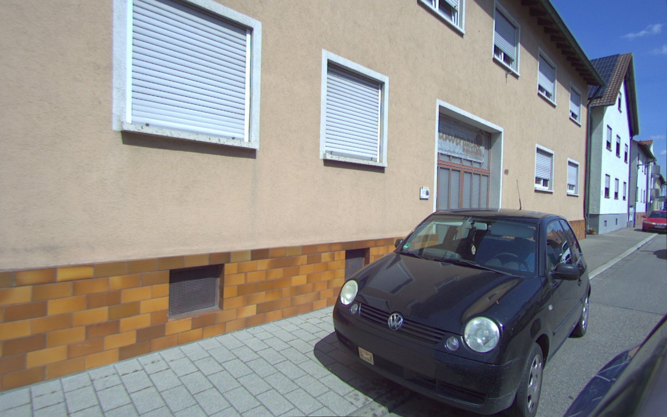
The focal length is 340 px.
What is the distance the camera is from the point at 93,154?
2.90 metres

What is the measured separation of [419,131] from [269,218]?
3490 mm

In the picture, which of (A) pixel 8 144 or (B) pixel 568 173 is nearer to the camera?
(A) pixel 8 144

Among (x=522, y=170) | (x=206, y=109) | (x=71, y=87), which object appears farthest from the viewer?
(x=522, y=170)

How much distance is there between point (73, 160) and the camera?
9.21 ft

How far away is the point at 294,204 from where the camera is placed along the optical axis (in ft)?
14.3

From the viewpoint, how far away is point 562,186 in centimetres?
1300

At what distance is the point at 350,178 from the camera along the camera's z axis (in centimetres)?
505

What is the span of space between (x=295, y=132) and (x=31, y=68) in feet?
8.30

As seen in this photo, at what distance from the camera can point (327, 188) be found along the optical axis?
15.5 ft

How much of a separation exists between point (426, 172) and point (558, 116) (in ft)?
29.7

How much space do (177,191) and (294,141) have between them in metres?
1.55

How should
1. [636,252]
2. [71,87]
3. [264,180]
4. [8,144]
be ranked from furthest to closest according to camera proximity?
[636,252], [264,180], [71,87], [8,144]

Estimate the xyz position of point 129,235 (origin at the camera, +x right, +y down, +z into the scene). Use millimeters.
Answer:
(-1788, 268, 3081)

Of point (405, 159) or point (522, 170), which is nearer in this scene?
point (405, 159)

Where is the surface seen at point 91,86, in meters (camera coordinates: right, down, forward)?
(-1.98, -0.95, 2.87)

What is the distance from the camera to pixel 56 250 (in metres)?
2.72

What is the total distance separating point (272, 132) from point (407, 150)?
109 inches

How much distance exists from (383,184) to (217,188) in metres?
2.81

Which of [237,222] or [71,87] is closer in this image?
[71,87]

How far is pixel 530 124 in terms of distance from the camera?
10342mm

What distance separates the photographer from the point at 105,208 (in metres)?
2.97

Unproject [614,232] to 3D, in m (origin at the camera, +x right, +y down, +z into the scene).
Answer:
(16.55, 1.54, 20.00)
